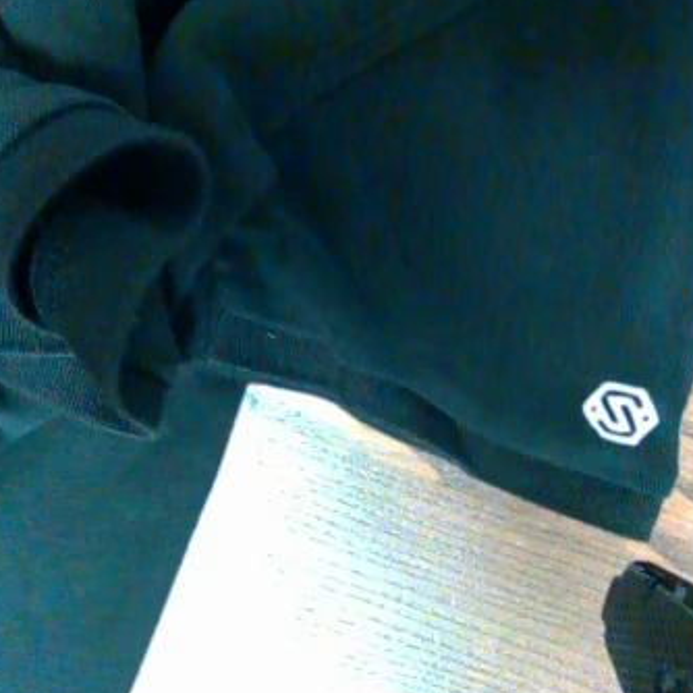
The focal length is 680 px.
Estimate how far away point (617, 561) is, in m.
0.20
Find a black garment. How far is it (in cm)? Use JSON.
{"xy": [370, 198], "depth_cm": 17.5}
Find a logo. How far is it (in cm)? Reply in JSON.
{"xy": [619, 405], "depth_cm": 18.6}
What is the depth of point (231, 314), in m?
0.18
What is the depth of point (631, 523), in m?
0.19
